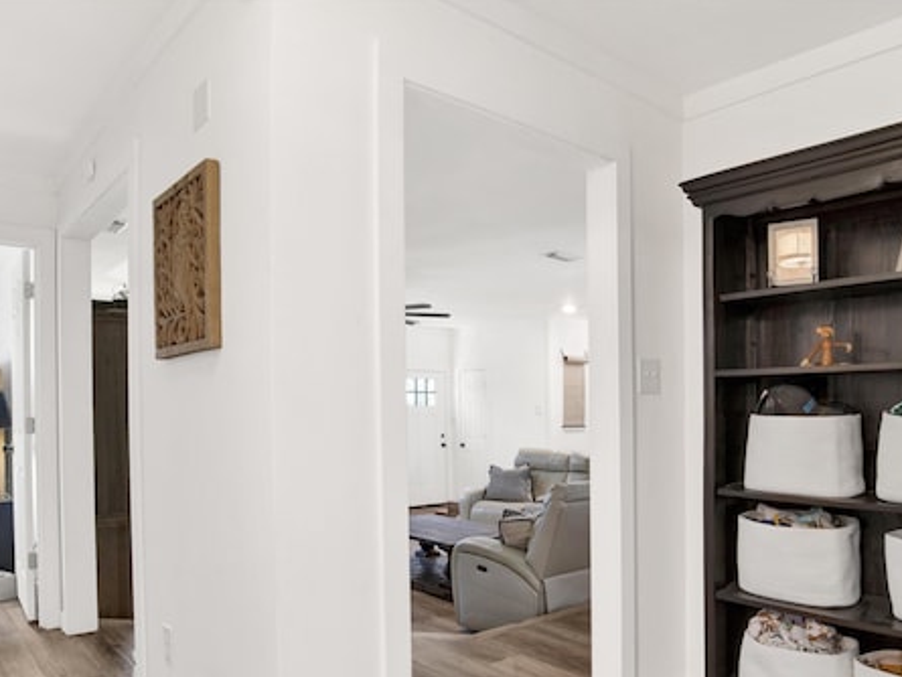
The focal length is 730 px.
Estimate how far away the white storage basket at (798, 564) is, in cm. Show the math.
Opposite edges: (736, 557), (860, 557)
True size ≈ 37.5 cm
Size in pixels = 860 − 736 = 124 px
Distance from the camera = focal length × true size ÷ size in pixels = 730 × 37.5 ÷ 124 = 220.8 cm
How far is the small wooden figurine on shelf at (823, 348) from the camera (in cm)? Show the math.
Opposite edges: (805, 354), (851, 353)
True size ≈ 14.8 cm
Size in pixels = √((851 − 805)² + (354 − 353)²) = 46 px
Distance from the camera = focal length × true size ÷ size in pixels = 730 × 14.8 ÷ 46 = 234.9 cm
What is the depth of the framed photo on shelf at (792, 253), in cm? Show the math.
Opposite edges: (792, 220), (792, 286)
True size ≈ 21.1 cm
Size in pixels = 286 − 220 = 66 px
Distance from the camera = focal length × true size ÷ size in pixels = 730 × 21.1 ÷ 66 = 233.4 cm
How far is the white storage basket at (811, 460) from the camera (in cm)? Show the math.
Opposite edges: (744, 455), (863, 455)
True size ≈ 35.9 cm
Size in pixels = 863 − 744 = 119 px
Distance from the camera = focal length × true size ÷ size in pixels = 730 × 35.9 ÷ 119 = 220.2 cm
